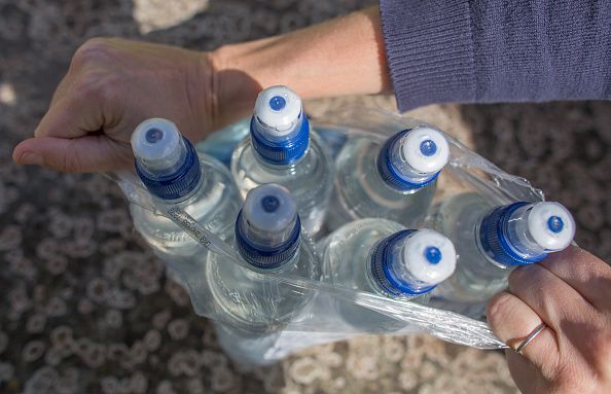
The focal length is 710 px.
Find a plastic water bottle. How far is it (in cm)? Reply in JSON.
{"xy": [258, 289], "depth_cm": 41.7}
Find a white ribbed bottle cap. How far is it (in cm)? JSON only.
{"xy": [429, 256], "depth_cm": 34.0}
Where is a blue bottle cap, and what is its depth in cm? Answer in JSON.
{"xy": [267, 227], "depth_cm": 32.3}
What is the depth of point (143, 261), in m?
0.56
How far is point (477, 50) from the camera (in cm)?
43.2
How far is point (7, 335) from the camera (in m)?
0.54
